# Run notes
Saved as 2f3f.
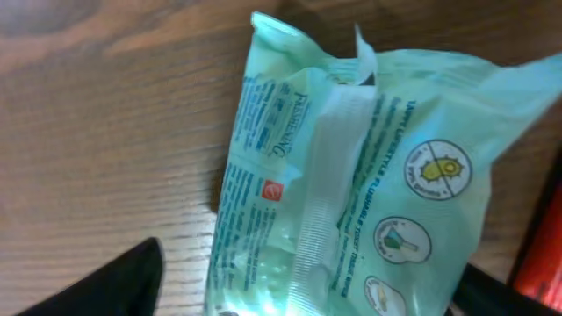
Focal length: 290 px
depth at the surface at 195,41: 11 centimetres
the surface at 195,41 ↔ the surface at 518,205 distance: 13 centimetres
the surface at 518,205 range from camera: 10 centimetres
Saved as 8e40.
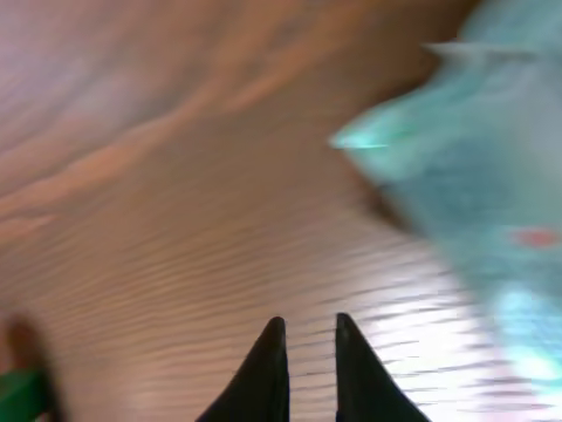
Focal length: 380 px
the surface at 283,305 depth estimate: 15 centimetres
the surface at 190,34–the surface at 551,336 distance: 16 centimetres
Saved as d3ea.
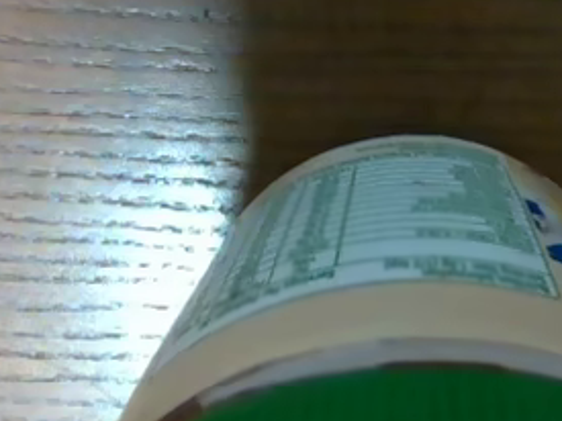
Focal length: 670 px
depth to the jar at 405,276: 6 centimetres
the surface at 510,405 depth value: 5 centimetres
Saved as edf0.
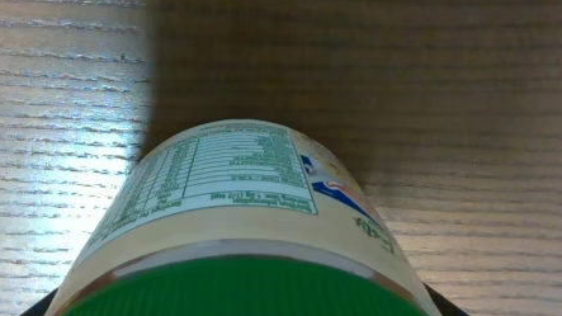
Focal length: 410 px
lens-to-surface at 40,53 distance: 10 centimetres
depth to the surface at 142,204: 7 centimetres
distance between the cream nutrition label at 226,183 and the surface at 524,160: 9 centimetres
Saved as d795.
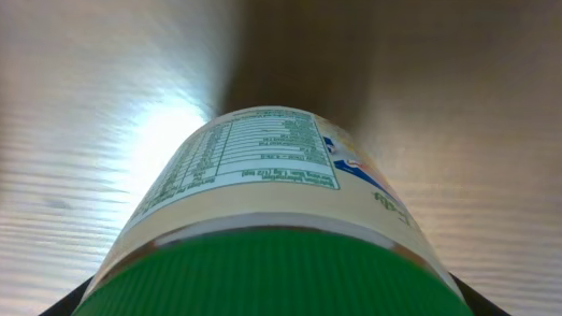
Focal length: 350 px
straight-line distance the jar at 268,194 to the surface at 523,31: 12 centimetres
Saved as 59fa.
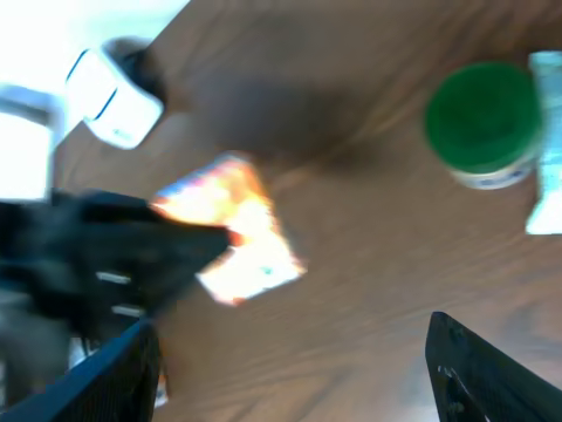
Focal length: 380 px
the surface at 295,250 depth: 39 centimetres
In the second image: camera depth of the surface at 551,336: 10 centimetres
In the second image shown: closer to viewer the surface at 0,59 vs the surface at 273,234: The surface at 273,234
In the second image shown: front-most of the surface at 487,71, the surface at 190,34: The surface at 487,71
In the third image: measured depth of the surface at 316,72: 10 centimetres
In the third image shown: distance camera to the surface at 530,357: 5 centimetres
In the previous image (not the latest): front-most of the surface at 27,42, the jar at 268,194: The jar at 268,194
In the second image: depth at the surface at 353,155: 12 centimetres
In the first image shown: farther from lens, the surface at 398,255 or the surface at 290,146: The surface at 290,146
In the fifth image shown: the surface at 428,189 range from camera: 15 centimetres
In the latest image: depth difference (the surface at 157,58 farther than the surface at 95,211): 37 centimetres
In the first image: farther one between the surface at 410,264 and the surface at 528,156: The surface at 528,156
